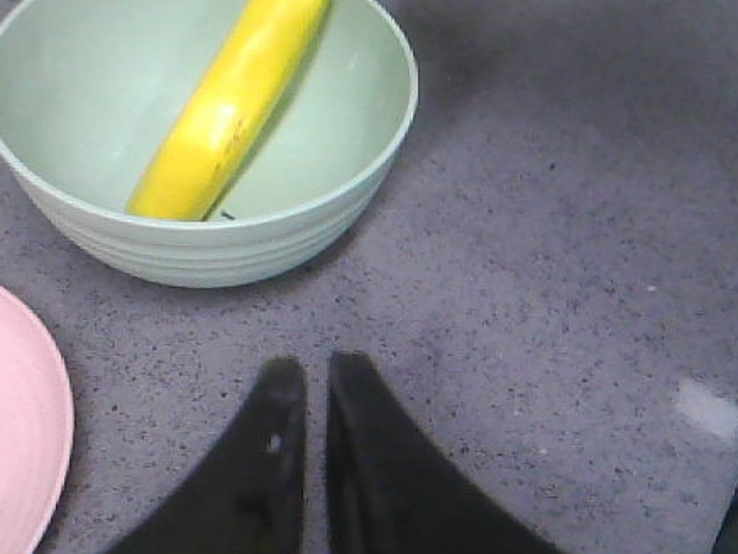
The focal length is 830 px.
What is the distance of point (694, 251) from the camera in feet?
1.546

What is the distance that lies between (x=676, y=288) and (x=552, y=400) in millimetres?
104

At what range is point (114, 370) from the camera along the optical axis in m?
0.380

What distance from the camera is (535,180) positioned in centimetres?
49.2

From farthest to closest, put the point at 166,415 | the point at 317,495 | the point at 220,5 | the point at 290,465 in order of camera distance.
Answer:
1. the point at 220,5
2. the point at 166,415
3. the point at 317,495
4. the point at 290,465

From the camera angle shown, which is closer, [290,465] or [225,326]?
[290,465]

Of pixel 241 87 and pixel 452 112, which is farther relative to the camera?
pixel 452 112

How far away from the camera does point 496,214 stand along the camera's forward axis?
1.549 ft

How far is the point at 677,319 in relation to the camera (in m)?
0.442

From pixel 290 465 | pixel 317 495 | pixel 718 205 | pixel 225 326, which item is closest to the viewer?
pixel 290 465

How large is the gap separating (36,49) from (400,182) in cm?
20.7

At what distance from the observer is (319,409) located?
0.112 metres

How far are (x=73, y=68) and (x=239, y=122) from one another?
99 millimetres

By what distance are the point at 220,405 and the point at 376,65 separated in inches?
7.17

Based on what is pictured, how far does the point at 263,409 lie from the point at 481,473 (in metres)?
0.296

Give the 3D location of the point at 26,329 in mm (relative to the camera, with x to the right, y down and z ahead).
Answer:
(-150, 23, 360)

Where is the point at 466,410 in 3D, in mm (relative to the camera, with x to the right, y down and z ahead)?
(44, 61, 394)

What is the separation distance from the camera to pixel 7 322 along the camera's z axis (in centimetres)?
36.3

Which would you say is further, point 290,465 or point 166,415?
point 166,415

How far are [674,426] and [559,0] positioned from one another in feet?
1.107

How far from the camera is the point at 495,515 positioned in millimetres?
76

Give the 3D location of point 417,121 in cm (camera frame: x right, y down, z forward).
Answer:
(3.0, -9.6, 51.0)

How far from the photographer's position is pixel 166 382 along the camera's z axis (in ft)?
1.244
